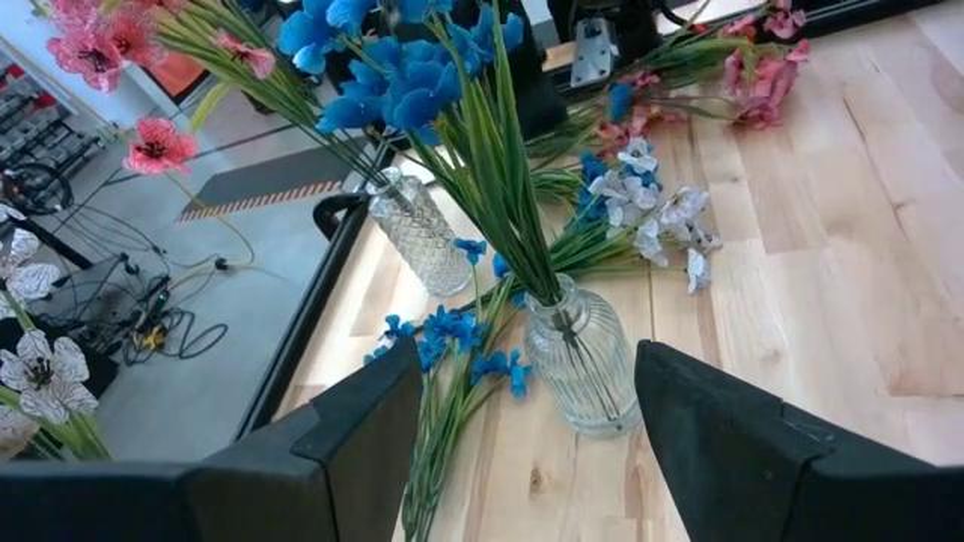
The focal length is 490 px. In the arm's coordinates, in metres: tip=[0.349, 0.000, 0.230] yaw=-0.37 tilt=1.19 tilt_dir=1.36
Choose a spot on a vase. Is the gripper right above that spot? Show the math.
Vase: pixel (577, 347)
Where the gripper would land: below the image
Error right in the image: about -0.011 m
Error up in the image: about 0.113 m
Image right, in the arm's axes = (cos(yaw), sin(yaw)) = (cos(-0.37), sin(-0.37)) = (0.932, -0.362)
Image up, in the arm's axes = (-sin(yaw), cos(yaw)) = (0.362, 0.932)
Move = error right * image right + error up * image up = -0.011 * (0.932, -0.362) + 0.113 * (0.362, 0.932) = (0.031, 0.109) m
New position = tip + move = (0.349, 0.000) + (0.031, 0.109) = (0.380, 0.109) m
Distance to move = sqrt(0.031^2 + 0.109^2) = 0.113 m
Lined up (within 0.02 m)? 0.113 >= 0.02, so no
